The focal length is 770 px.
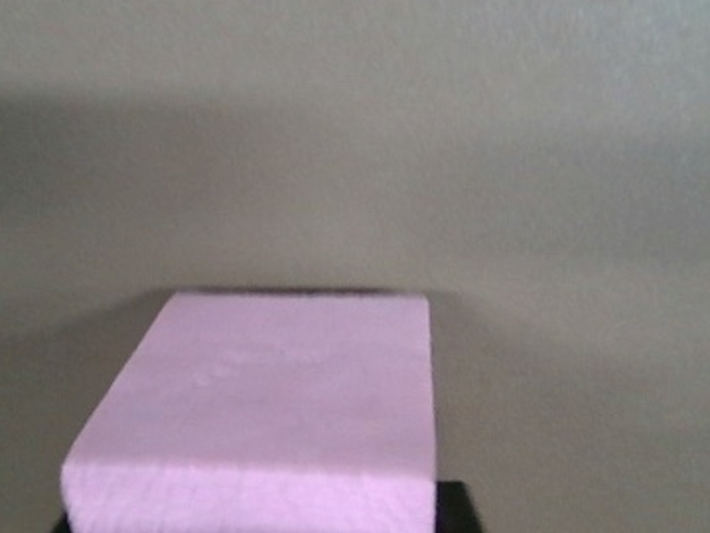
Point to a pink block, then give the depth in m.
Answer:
(265,417), 0.129 m

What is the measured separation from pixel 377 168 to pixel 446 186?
0.66 inches

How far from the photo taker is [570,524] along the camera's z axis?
8.17 inches

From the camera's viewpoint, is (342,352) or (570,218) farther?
(570,218)

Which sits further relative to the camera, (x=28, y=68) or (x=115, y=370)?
(x=115, y=370)

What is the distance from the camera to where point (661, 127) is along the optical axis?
17.8cm

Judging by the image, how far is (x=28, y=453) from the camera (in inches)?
7.66

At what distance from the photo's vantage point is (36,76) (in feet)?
0.552

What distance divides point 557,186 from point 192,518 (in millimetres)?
112

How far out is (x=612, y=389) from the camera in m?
0.197

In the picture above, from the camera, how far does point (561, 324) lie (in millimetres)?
191

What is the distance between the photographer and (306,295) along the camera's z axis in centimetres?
18.6

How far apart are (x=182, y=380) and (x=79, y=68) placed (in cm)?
7.7

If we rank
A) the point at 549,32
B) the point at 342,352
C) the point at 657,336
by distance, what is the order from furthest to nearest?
the point at 657,336, the point at 549,32, the point at 342,352

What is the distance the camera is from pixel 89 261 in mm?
181

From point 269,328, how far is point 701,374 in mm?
112

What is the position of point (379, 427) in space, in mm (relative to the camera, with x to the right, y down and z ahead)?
(4, 26, 127)

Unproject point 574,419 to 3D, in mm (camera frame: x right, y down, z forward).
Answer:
(56, 39, 199)
